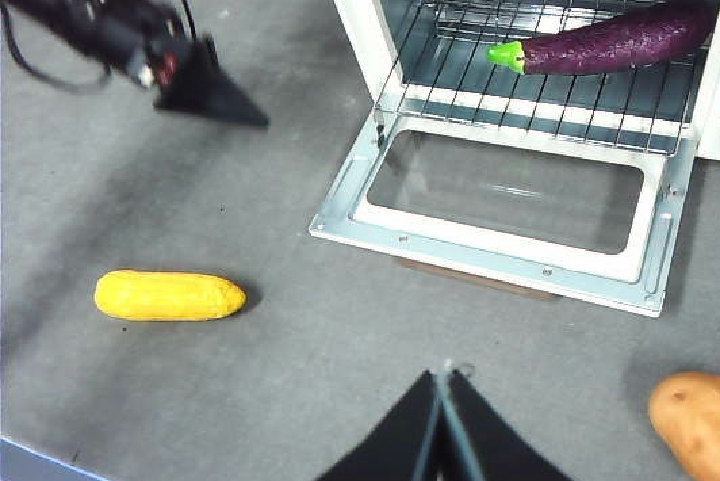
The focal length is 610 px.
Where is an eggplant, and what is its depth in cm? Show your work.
Location: (611, 38)
Edge pixels: (598, 22), (610, 72)
Span in pixels = sqrt((610 - 598)**2 + (72 - 22)**2) = 51 px
Physical span ~ 3.9 cm
Distance from the camera = focal length * physical span / span in pixels = 610 * 3.9 / 51 = 46.6 cm
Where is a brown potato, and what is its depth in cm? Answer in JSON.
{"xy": [719, 438], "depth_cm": 37.9}
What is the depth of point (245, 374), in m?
0.514
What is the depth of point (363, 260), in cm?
54.9
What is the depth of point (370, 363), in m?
0.502
